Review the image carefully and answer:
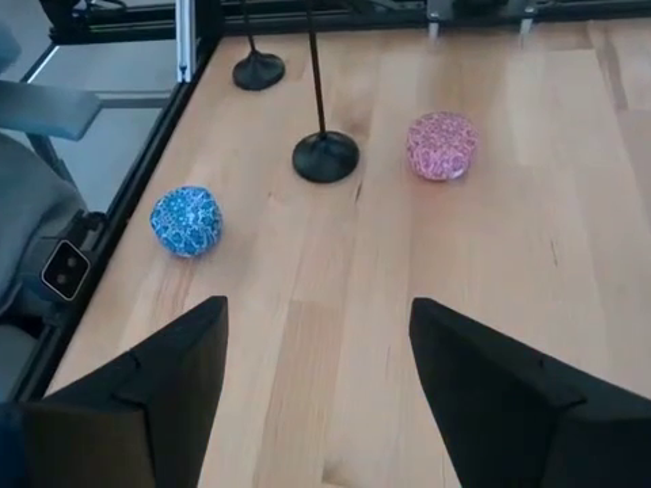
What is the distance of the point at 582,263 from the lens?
367 millimetres

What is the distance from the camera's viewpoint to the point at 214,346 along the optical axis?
3.48 inches

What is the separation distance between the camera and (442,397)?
0.09m

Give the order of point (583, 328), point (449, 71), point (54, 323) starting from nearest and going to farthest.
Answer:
point (583, 328), point (54, 323), point (449, 71)

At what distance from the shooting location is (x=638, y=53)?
0.51 metres

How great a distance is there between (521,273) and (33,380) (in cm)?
40.9

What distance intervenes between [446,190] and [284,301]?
0.18 meters

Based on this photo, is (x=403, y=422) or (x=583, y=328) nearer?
(x=403, y=422)

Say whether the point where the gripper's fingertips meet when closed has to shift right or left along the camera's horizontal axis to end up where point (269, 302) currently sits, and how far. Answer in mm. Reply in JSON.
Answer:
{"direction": "left", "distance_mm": 48}

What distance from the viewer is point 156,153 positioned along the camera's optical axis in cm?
49.4

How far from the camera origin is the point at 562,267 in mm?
367

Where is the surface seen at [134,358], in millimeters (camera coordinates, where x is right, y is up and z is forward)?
(-31, -19, 69)

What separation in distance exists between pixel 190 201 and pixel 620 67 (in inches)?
18.68

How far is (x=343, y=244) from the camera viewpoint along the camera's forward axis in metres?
0.40

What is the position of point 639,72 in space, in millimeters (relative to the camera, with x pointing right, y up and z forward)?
(327, 180, 491)

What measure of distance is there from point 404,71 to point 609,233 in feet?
0.94

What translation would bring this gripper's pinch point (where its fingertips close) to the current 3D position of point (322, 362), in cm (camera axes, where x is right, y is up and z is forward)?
(-0.3, -7.2, 22.7)

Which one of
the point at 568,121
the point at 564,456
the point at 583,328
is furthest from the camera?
the point at 568,121

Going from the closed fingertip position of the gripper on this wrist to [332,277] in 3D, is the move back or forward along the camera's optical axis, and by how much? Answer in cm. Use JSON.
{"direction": "forward", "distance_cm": 27.0}

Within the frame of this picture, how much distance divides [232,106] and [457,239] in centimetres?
31.5

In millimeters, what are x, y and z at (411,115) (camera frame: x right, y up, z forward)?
(92, 139, 488)

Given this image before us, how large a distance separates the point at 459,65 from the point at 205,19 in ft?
1.15

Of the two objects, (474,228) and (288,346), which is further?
(474,228)

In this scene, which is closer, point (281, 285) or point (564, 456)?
point (564, 456)

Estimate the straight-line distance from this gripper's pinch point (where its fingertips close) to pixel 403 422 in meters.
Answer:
0.23

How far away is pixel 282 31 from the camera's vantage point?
611 mm

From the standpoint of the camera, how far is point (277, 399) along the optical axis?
0.32 metres
